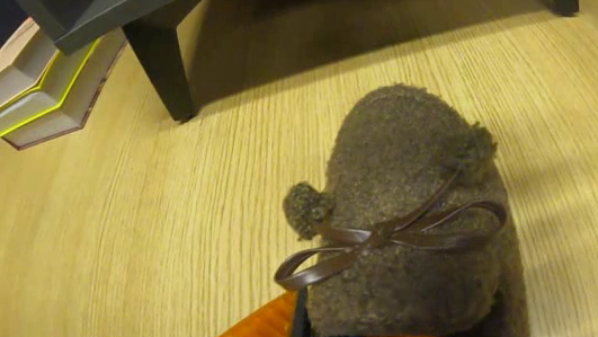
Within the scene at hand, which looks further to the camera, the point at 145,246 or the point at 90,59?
the point at 90,59

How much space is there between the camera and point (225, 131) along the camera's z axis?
0.861ft

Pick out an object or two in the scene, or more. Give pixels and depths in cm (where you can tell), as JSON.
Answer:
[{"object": "light wooden floor", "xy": [133, 218], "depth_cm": 24.7}, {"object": "thin brown leather bow", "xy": [385, 238]}]

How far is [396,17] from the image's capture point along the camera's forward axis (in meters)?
0.27

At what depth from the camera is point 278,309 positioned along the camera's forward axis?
0.13m

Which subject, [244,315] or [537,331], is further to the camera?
[244,315]

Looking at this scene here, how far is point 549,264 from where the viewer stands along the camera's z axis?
14.0cm

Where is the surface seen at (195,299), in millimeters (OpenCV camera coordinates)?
(-60, 87, 195)

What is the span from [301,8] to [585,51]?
25.7 centimetres

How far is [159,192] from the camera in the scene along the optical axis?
252mm

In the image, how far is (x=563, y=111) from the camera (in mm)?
175

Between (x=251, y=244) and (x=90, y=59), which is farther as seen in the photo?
(x=90, y=59)

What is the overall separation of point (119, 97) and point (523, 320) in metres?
0.40

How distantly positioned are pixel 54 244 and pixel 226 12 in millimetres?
323

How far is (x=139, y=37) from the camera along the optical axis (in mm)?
222

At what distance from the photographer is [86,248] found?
0.814ft

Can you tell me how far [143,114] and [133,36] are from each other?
0.367 ft

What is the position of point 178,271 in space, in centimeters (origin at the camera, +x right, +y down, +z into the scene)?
(-7.4, 7.2, 21.0)
